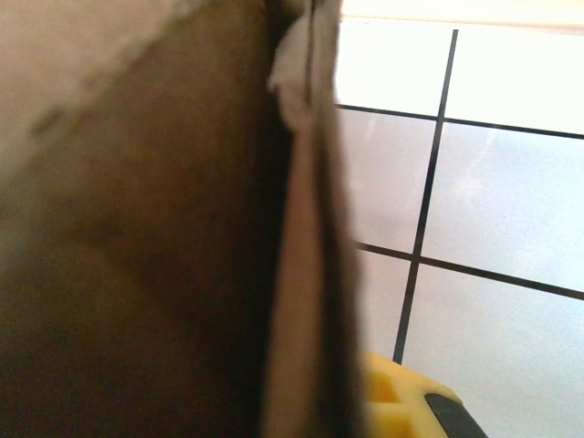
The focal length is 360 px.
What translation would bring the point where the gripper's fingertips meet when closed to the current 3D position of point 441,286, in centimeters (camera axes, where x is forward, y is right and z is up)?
(7.8, 6.9, 0.4)

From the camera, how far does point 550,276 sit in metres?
0.17

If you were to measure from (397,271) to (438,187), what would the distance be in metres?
0.06

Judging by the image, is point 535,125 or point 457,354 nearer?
point 457,354

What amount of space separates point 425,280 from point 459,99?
5.16 inches

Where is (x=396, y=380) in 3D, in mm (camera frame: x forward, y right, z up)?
(66, 19, -29)

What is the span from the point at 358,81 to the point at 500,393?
0.672 feet

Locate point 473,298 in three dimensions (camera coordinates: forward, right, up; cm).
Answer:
(16.6, 8.4, -3.5)

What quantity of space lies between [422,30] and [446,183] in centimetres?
14.8

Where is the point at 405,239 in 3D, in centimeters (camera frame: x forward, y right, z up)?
(18.6, 5.9, -0.9)

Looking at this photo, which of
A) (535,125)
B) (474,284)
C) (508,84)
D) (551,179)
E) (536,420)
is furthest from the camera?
(508,84)

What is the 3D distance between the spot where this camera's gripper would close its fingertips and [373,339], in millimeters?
80

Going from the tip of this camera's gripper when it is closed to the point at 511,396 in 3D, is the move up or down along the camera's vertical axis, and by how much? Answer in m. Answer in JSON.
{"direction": "down", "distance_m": 0.036}

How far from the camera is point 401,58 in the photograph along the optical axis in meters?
0.26

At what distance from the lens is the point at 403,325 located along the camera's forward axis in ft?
0.54

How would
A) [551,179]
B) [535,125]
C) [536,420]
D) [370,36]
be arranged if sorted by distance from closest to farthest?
1. [536,420]
2. [551,179]
3. [535,125]
4. [370,36]

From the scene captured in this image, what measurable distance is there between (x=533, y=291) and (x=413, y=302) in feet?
0.18

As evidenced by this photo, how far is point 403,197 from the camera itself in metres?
0.20

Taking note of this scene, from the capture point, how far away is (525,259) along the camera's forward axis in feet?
0.56

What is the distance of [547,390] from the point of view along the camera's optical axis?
0.14m

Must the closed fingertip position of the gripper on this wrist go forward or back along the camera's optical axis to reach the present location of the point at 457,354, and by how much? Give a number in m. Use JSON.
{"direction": "forward", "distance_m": 0.062}

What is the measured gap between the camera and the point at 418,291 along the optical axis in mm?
171

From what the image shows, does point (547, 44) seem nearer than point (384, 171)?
No

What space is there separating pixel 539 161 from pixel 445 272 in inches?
3.57

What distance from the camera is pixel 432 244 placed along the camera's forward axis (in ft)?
0.60

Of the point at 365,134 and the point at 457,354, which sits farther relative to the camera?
the point at 365,134

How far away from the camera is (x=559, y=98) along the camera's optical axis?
0.22 m
